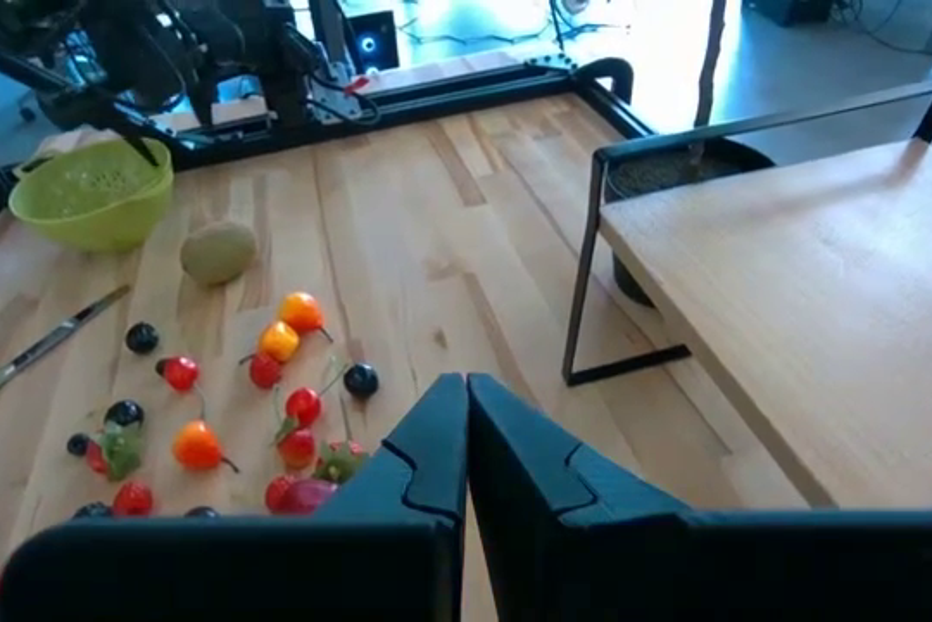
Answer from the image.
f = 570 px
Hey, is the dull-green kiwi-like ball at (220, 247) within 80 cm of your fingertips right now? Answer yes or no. yes
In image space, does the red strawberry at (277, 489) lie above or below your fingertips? below
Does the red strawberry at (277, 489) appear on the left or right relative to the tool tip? left
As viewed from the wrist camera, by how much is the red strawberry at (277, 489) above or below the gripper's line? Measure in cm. down: 16.7 cm
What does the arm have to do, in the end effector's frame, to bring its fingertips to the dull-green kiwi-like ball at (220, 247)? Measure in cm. left: 18.8 cm; down: 6.8 cm; forward: 38.7 cm
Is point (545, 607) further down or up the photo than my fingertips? down
